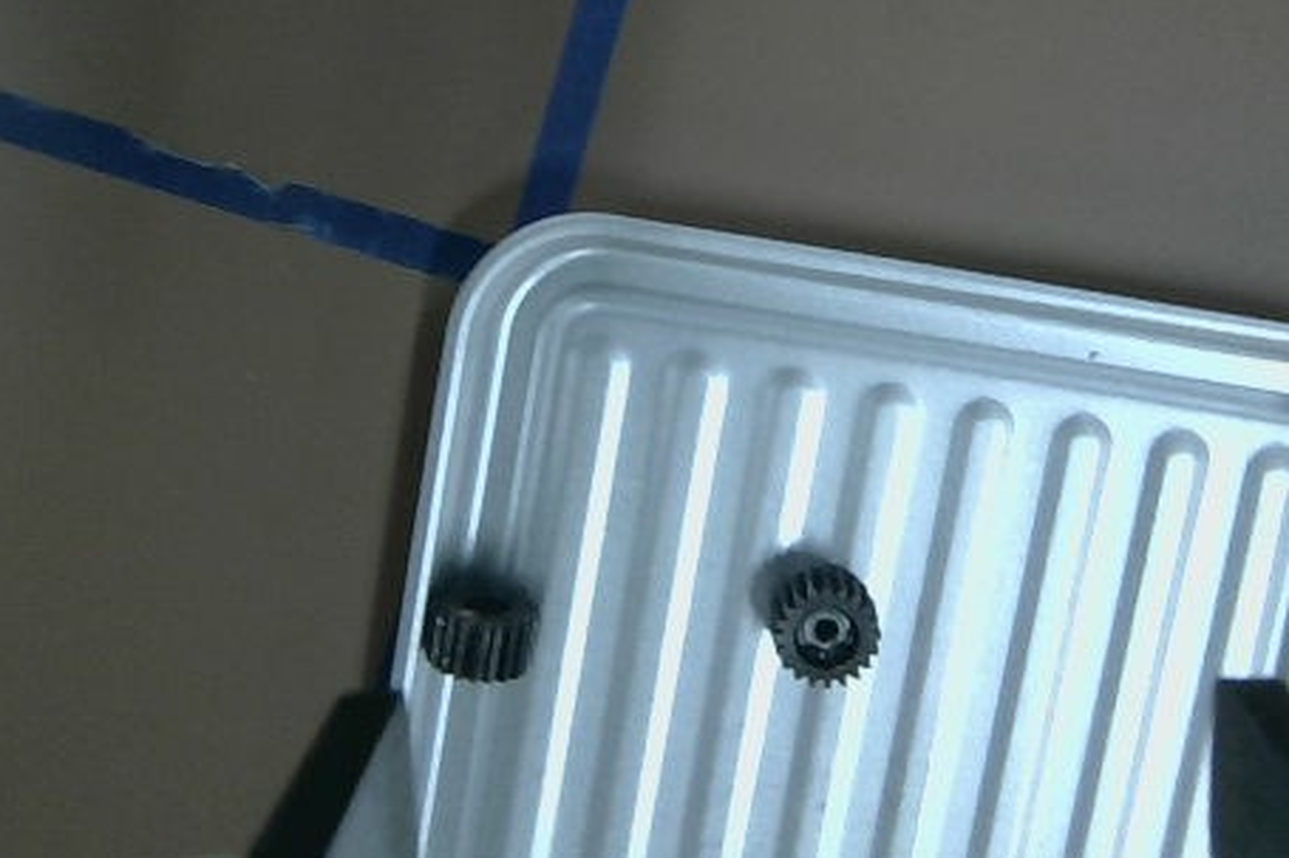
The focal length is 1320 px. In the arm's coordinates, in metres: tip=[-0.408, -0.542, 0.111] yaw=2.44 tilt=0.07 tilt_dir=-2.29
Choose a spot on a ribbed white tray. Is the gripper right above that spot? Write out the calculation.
Ribbed white tray: at (1126, 499)
Going straight down, the gripper lands at: (764, 500)
Error right in the picture ≈ 0.074 m
Error up in the picture ≈ -0.001 m
Picture right, in the arm's axes = (cos(yaw), sin(yaw)) = (cos(2.44), sin(2.44)) = (-0.764, 0.645)
Picture up, in the arm's axes = (-sin(yaw), cos(yaw)) = (-0.645, -0.764)
Move = error right × picture right + error up × picture up = 0.074 × (-0.764, 0.645) + (-0.001) × (-0.645, -0.764) = (-0.056, 0.048) m
New position = tip + move = (-0.408, -0.542) + (-0.056, 0.048) = (-0.464, -0.494) m
Length of the move = √((-0.056)² + 0.048²) = 0.074 m
Lined up (within 0.02 m)? 0.074 ≥ 0.02, so no
